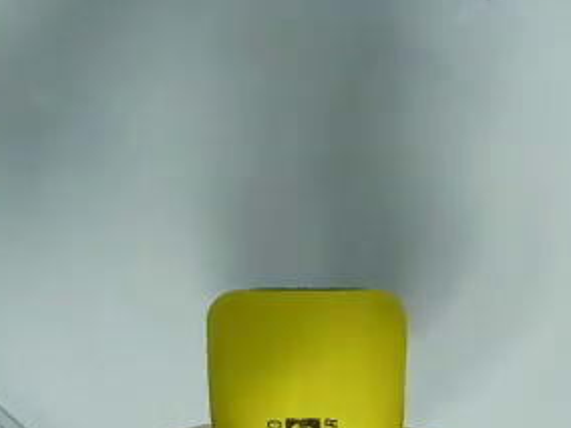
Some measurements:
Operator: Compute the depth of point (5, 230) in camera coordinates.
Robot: about 7.8 in
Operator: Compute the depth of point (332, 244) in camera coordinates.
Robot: about 7.0 in
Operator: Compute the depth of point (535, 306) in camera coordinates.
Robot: about 6.5 in
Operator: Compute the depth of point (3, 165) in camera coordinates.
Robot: about 8.0 in
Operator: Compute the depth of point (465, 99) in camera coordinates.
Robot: about 7.1 in
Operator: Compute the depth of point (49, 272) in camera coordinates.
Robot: about 7.5 in
